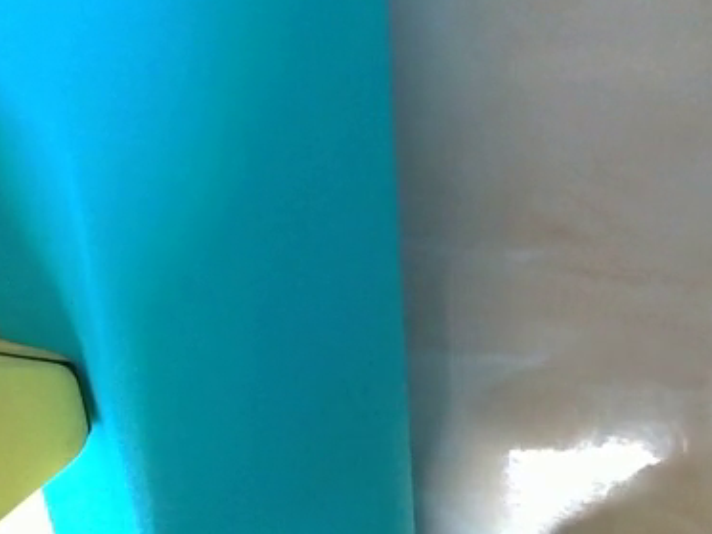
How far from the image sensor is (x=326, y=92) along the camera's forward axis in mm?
70

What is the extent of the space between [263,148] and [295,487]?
0.120ft

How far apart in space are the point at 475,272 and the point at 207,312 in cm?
3.0

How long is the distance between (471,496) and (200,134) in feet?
0.186

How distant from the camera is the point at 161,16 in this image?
6.7 centimetres

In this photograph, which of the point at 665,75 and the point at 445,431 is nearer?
the point at 665,75

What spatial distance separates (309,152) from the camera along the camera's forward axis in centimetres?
7.1

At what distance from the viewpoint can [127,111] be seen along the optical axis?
7.1cm

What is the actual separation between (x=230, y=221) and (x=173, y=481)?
1.29 inches

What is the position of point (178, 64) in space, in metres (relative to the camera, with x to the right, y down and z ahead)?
(-0.016, -0.018, 0.068)

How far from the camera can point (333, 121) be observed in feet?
0.235

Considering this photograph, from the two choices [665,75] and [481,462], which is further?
[481,462]

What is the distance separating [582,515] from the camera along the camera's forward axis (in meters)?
0.087

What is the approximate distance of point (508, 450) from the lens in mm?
90

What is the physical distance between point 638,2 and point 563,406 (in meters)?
0.042

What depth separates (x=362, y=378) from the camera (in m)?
0.080

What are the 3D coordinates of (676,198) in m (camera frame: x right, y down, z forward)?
(0.030, -0.006, 0.072)

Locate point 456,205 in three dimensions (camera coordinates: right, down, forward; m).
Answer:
(0.011, -0.007, 0.084)

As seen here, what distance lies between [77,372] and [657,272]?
8.7 centimetres

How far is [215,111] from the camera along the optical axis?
0.225ft
